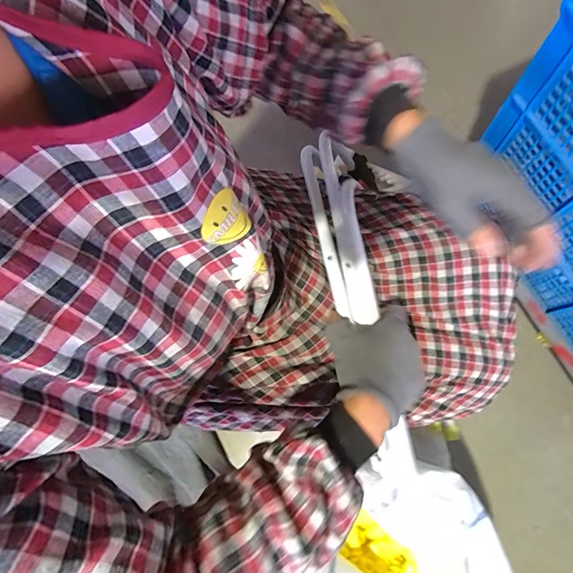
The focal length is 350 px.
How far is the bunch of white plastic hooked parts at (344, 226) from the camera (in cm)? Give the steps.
Edge pixels: (324, 130), (355, 324)
Actual span ≈ 24.6 cm
Span in pixels = sqrt((355 - 324)^2 + (324 - 130)^2) = 196 px
Distance = focal length * actual span / span in pixels = 350 * 24.6 / 196 = 43.9 cm
